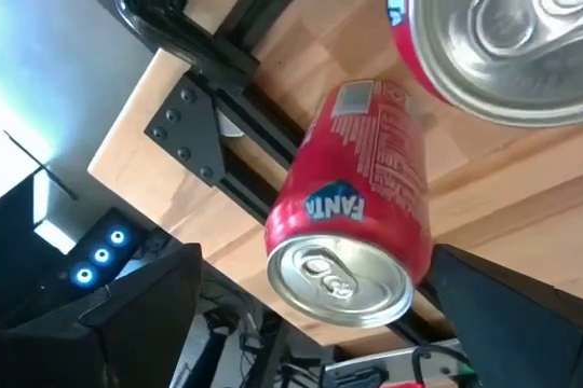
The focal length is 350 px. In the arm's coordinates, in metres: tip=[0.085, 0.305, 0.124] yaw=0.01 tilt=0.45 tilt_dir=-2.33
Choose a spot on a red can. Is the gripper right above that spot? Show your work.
Red can: at (354, 205)
Where the gripper would land: (323, 245)
Error right in the image ≈ 0.007 m
Error up in the image ≈ 0.011 m
Image right, in the arm's axes = (cos(yaw), sin(yaw)) = (cos(0.01), sin(0.01)) = (1.000, 0.010)
Image up, in the arm's axes = (-sin(yaw), cos(yaw)) = (-0.010, 1.000)
Move = error right × image right + error up × image up = 0.007 × (1.000, 0.010) + 0.011 × (-0.010, 1.000) = (0.007, 0.011) m
New position = tip + move = (0.085, 0.305) + (0.007, 0.011) = (0.092, 0.316) m
Distance to move = √(0.007² + 0.011²) = 0.013 m
Lined up (within 0.02 m)? 0.013 < 0.02, so yes
